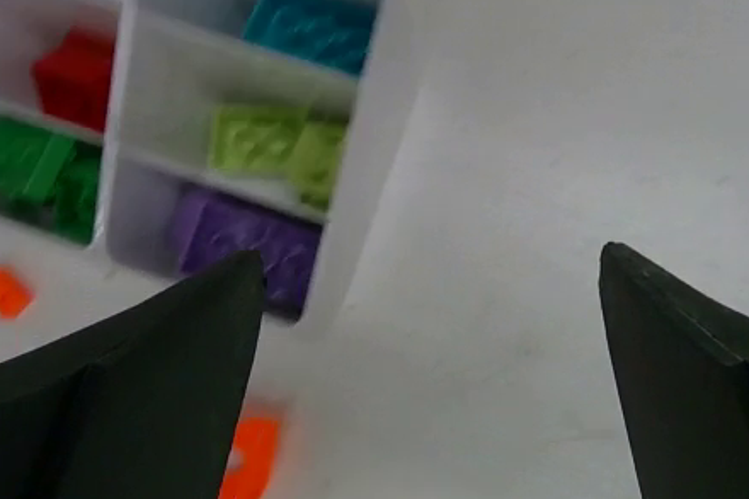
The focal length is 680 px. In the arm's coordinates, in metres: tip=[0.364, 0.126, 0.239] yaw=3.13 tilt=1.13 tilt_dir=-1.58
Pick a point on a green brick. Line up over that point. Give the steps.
Green brick: at (256, 138)
Going straight down, the gripper lands at: (453, 312)
Error right in the image ≈ -0.097 m
Error up in the image ≈ 0.084 m
Image right, in the arm's axes = (cos(yaw), sin(yaw)) = (cos(3.13), sin(3.13)) = (-1.000, 0.012)
Image up, in the arm's axes = (-sin(yaw), cos(yaw)) = (-0.012, -1.000)
Move = error right · image right + error up · image up = -0.097 · (-1.000, 0.012) + 0.084 · (-0.012, -1.000) = (0.096, -0.085) m
Target = tip + move = (0.364, 0.126) + (0.096, -0.085) = (0.460, 0.041) m
Distance to move = √(0.096² + (-0.085)²) = 0.128 m
Lined up already (within 0.02 m)? 0.128 ≥ 0.02, so no
